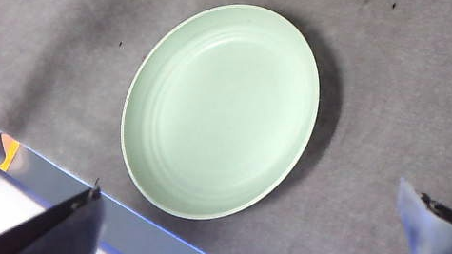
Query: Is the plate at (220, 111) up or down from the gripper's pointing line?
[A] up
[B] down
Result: B
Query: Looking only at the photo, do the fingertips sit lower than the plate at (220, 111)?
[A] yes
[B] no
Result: A
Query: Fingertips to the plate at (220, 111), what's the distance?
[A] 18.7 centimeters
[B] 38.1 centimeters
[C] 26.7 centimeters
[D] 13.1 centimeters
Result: C
